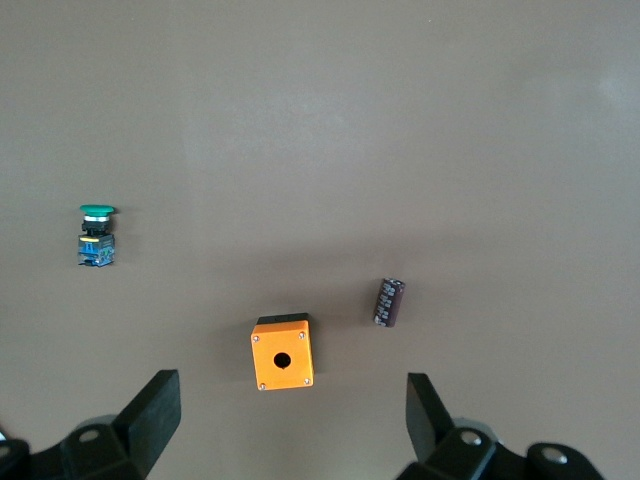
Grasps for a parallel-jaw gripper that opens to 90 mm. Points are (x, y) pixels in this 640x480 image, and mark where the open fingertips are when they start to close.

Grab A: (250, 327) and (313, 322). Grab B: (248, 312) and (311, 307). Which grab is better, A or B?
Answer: A

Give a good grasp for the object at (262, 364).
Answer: [[251, 353], [317, 346]]

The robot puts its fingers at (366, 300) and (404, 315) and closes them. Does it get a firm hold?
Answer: Yes

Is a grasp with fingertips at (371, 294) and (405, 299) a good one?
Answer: Yes

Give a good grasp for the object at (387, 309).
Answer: [[370, 296], [404, 303]]

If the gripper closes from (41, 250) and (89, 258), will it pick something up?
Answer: No

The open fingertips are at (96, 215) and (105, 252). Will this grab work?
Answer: No

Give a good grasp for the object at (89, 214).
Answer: [[82, 232], [119, 235]]

